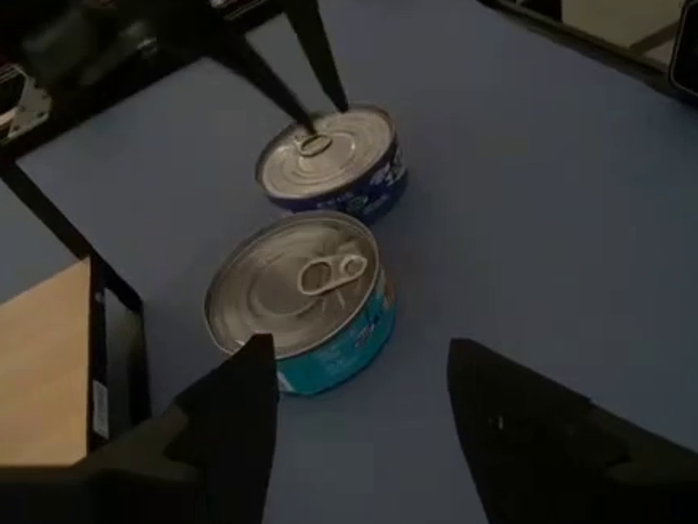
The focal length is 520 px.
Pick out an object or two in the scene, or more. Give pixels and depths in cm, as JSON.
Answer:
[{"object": "dark blue albacore tin", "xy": [331, 158], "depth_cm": 29.3}, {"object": "teal yellowfin tin", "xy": [297, 294], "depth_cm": 23.4}]

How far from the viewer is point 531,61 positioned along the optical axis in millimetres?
342

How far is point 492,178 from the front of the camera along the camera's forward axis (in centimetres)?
28.6

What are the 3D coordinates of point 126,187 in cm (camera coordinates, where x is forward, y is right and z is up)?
(42.1, -18.4, 6.2)

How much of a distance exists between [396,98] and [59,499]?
0.364m

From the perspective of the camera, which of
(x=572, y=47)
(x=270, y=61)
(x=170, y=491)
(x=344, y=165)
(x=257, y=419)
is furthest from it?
(x=270, y=61)

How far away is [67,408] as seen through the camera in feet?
0.709

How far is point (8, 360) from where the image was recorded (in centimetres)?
25.2

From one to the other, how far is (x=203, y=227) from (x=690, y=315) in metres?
0.275

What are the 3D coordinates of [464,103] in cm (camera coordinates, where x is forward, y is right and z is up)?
(33.8, 7.3, 10.2)

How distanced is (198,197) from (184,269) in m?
0.071

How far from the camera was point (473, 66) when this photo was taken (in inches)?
14.22

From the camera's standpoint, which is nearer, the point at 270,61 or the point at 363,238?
the point at 363,238

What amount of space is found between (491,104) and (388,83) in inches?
3.52

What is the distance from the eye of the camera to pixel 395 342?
23.7 centimetres

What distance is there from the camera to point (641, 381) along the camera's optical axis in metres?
0.192

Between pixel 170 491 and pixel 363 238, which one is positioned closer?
pixel 170 491

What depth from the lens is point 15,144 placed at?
0.545 metres
